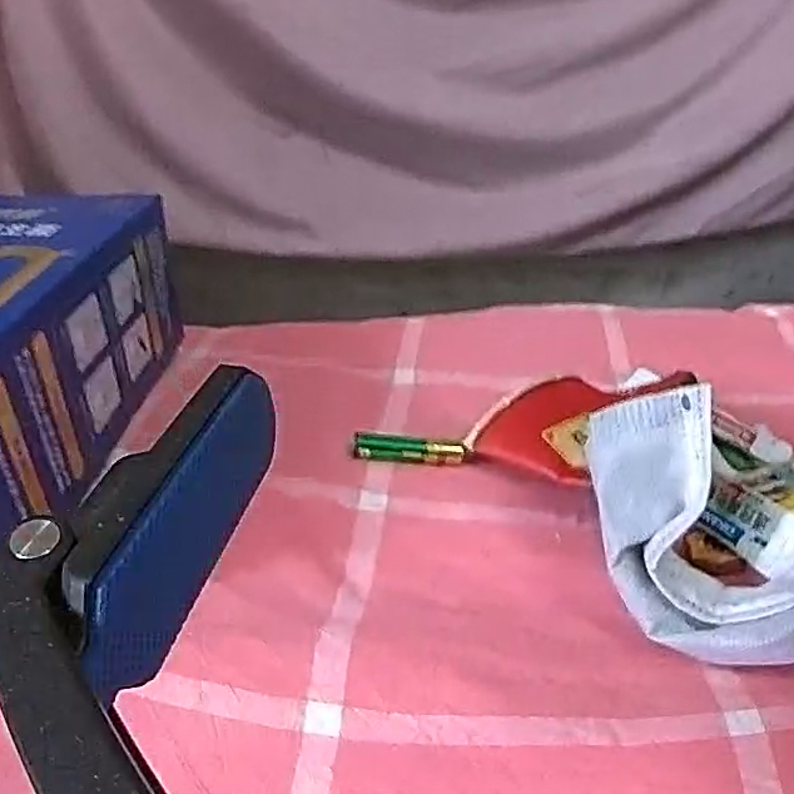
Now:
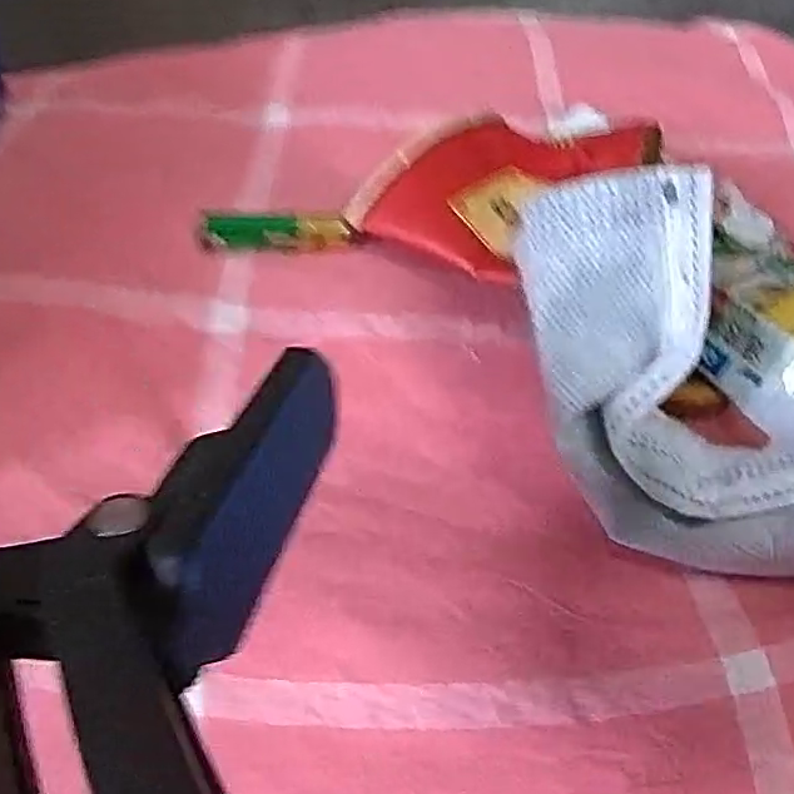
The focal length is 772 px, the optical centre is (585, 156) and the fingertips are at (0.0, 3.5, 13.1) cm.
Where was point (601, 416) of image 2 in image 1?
[642, 552]
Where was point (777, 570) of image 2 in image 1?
[770, 661]
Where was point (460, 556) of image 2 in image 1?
[537, 647]
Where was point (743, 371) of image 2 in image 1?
[753, 538]
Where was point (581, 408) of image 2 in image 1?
[626, 546]
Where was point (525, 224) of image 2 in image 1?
[586, 427]
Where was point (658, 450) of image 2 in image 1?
[684, 580]
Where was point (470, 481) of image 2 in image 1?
[549, 607]
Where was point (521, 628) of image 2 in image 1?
[578, 689]
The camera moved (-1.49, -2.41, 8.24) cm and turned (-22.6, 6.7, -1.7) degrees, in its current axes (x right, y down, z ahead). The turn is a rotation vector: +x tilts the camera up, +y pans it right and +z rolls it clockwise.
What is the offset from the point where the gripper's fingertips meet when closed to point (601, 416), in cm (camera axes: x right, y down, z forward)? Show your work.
Same point in image 1: (642, 552)
Lens distortion: too large to triangulate
Depth by eye ≈ 14.7 cm
Right of the camera ≈ 0.3 cm
Down from the camera ≈ 5.2 cm
Offset = (right, down, depth) - fingertips = (0.3, 5.2, 14.7) - (0.0, 3.5, 13.1) = (0.3, 1.7, 1.6) cm
Between the fingers? no
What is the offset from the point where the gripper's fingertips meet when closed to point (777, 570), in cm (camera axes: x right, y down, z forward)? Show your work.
Same point in image 1: (770, 661)
Lens distortion: too large to triangulate
Depth by eye ≈ 13.9 cm
Right of the camera ≈ 4.0 cm
Down from the camera ≈ 8.5 cm
Offset = (right, down, depth) - fingertips = (4.0, 8.5, 13.9) - (0.0, 3.5, 13.1) = (4.0, 5.0, 0.8) cm
Between the fingers? no
